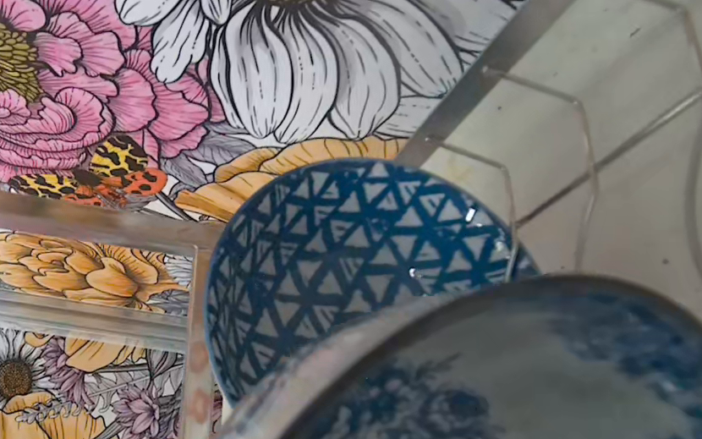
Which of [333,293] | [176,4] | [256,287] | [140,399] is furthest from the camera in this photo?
[140,399]

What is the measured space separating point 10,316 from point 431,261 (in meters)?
0.69

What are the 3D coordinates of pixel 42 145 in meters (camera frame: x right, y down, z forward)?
(-0.253, -0.060, 0.431)

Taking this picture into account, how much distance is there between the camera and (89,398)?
72.9 centimetres

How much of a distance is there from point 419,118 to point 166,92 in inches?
6.92

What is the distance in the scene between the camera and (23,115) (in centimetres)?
39.6

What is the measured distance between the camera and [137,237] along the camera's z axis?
0.779ft

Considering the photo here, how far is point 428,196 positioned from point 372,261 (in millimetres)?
32

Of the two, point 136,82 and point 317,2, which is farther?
point 136,82

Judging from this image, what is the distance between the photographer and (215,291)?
0.20 meters

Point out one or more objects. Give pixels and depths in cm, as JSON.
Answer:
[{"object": "blue triangle-patterned bowl", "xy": [345, 256], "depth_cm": 24.4}]

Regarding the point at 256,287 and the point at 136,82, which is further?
the point at 136,82

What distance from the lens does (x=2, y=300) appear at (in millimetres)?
701

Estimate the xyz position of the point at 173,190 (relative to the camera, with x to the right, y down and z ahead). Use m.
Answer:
(-0.160, -0.025, 0.502)

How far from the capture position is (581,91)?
0.964 ft

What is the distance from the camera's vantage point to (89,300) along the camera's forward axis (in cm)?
74.9

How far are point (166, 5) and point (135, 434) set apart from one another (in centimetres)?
61.1

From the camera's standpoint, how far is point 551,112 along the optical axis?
1.004 ft
